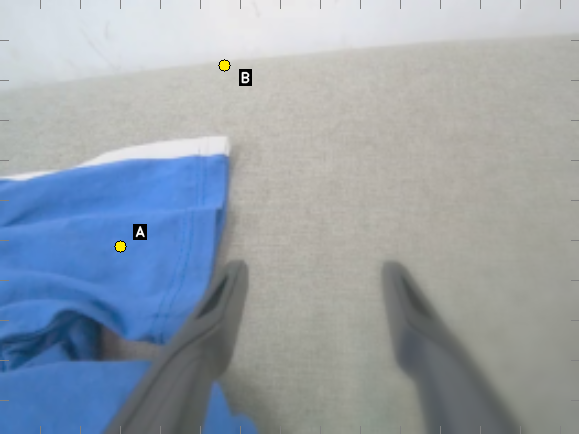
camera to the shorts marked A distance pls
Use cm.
21.3 centimetres

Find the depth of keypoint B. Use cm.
39.4 centimetres

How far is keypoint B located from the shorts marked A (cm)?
25.5 centimetres

